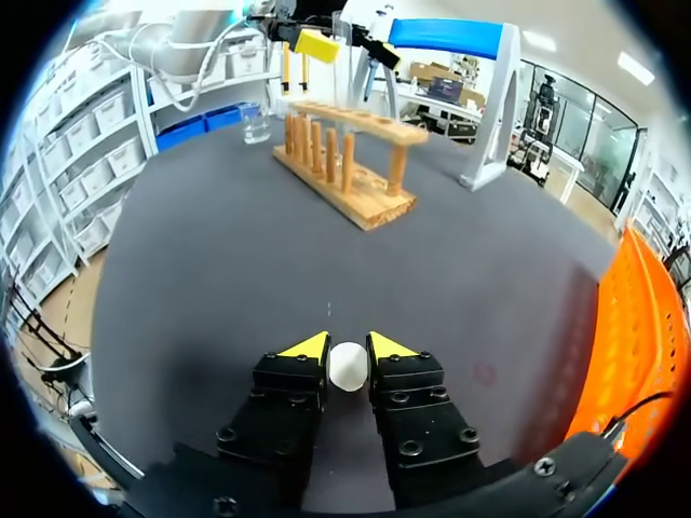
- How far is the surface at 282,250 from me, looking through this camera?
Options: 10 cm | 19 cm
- 19 cm
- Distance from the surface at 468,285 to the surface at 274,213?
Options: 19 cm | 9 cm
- 19 cm
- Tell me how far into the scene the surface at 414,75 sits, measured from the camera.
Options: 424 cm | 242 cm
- 242 cm
